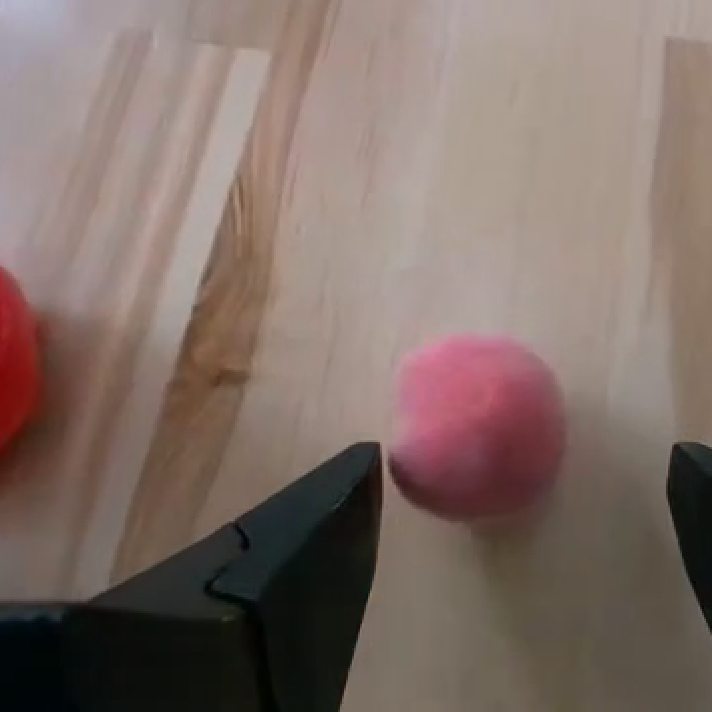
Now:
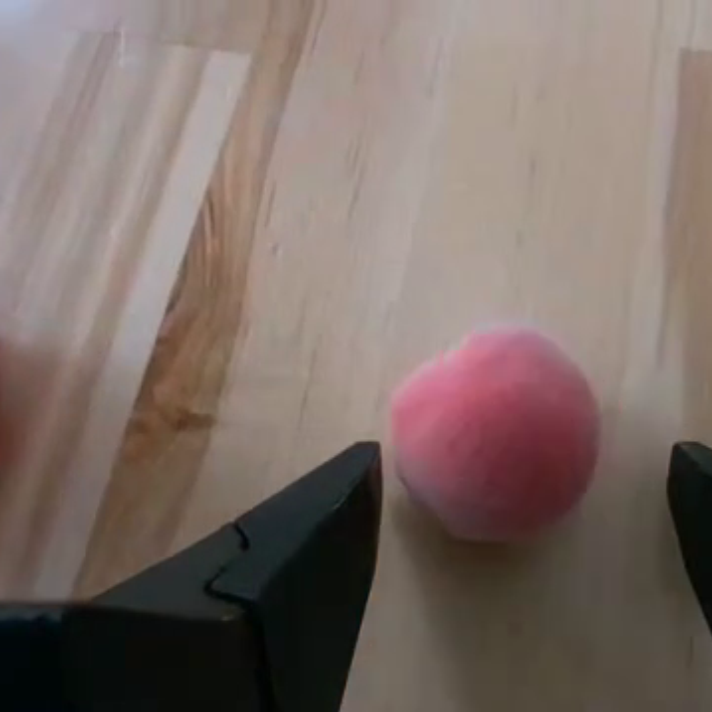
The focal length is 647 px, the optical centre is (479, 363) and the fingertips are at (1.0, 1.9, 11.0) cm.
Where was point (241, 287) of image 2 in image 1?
[269, 260]
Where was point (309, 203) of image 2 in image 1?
[327, 189]
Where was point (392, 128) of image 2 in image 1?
[402, 118]
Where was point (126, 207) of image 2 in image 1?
[164, 190]
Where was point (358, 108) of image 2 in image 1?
[371, 99]
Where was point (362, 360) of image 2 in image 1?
[378, 328]
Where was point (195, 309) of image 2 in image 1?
[228, 280]
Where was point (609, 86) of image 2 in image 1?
[600, 75]
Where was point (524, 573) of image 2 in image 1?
[516, 547]
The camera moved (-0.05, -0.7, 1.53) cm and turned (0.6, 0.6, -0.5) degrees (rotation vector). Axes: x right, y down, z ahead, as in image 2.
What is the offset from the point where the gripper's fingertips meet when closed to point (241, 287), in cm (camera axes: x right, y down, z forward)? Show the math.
Match in image 1: (269, 260)
Lens distortion: small
Without the rotation = (269, 260) rotated by (-0.6, -0.6, 0.5) degrees = (263, 265)
Disparity in x = 263 - 241 = 22 px
Pixels from centre = 263 - 479 = -216 px
Depth = (focal length * move right - pixels from centre * move ahead) / disparity = (647 * (-0.05) - (-216) * 1.53) / 22 = (-32.35 - (-330.48)) / 22 = 298.13 / 22 = 13.6 cm
Right of the camera = (x - centre x) * depth / focal length = (241 - 479) * 13.6 / 647 = -5.0 cm
Down from the camera = (y - centre y) * depth / focal length = (287 - 363) * 13.6 / 647 = -1.6 cm
Offset = (right, down, depth) - fingertips = (-5.0, -1.6, 13.6) - (1.0, 1.9, 11.0) = (-6.0, -3.5, 2.6) cm
If I closed now, would that point be between the fingertips? no
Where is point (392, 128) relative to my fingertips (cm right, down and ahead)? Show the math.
Match in image 1: (402, 118)
Lens distortion: small
Without the rotation = (402, 118) rotated by (-0.6, -0.6, 0.5) degrees = (398, 125)
Disparity in x = 398 - 392 = 6 px, too small to triangulate
Depth by eye ≈ 15.4 cm
Right of the camera = (x - centre x) * depth / focal length = (392 - 479) * 15.4 / 647 = -2.1 cm
Down from the camera = (y - centre y) * depth / focal length = (128 - 363) * 15.4 / 647 = -5.6 cm
Offset = (right, down, depth) - fingertips = (-2.1, -5.6, 15.4) - (1.0, 1.9, 11.0) = (-3.1, -7.5, 4.4) cm
If I closed now, would that point be between the fingertips? no
